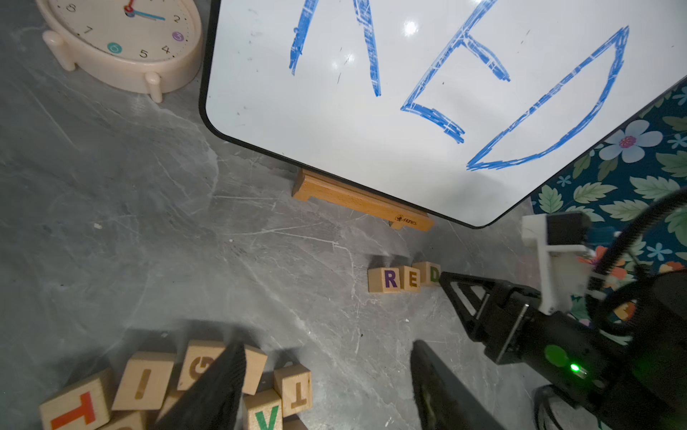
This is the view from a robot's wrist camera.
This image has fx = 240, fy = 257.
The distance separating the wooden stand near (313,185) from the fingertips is 7 inches.
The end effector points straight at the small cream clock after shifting 7 inches left and 5 inches up.
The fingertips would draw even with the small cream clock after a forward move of 8 inches.
